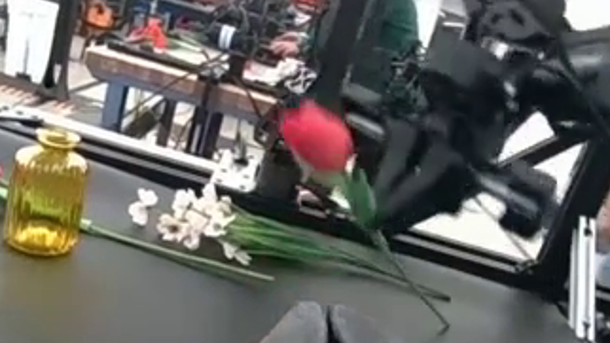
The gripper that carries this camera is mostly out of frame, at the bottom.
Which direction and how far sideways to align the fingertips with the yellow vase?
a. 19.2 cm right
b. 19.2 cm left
b. 19.2 cm left
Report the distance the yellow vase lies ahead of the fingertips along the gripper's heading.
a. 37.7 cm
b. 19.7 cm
a. 37.7 cm
